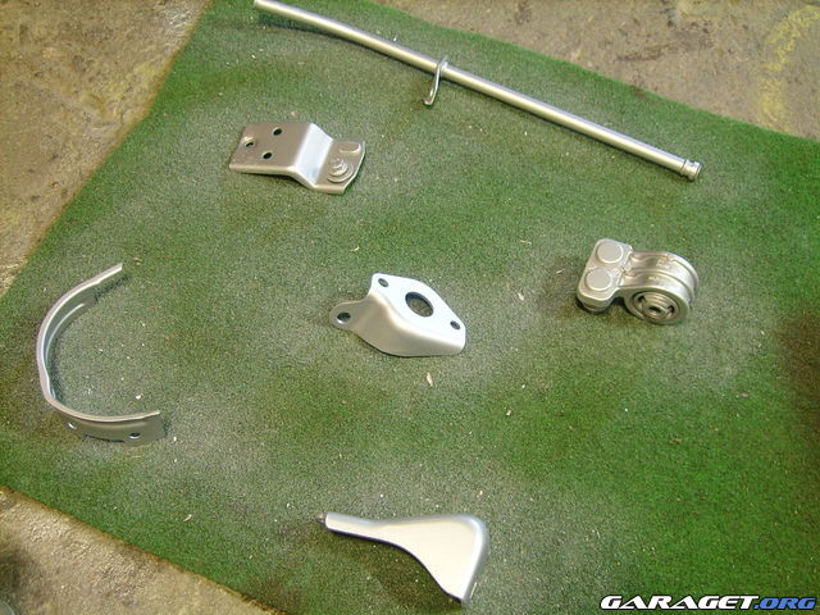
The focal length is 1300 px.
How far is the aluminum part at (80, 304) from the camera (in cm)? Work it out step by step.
Opposite edges: (95, 275), (139, 444)
Physical span ≈ 14.1 cm
Apparent span = √((139 - 95)² + (444 - 275)²) = 175 px
Distance from the camera = focal length · physical span / apparent span = 1300 · 14.1 / 175 = 104.7 cm
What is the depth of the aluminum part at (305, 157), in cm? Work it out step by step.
Opposite edges: (239, 139), (360, 169)
Physical span ≈ 11.3 cm
Apparent span = √((360 - 239)² + (169 - 139)²) = 125 px
Distance from the camera = focal length · physical span / apparent span = 1300 · 11.3 / 125 = 117.5 cm
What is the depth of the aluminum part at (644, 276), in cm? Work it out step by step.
Opposite edges: (582, 271), (695, 297)
Physical span ≈ 9.6 cm
Apparent span = √((695 - 582)² + (297 - 271)²) = 116 px
Distance from the camera = focal length · physical span / apparent span = 1300 · 9.6 / 116 = 107.6 cm
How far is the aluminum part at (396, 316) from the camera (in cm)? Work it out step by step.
Opposite edges: (330, 313), (466, 342)
Physical span ≈ 11.5 cm
Apparent span = √((466 - 330)² + (342 - 313)²) = 139 px
Distance from the camera = focal length · physical span / apparent span = 1300 · 11.5 / 139 = 107.6 cm
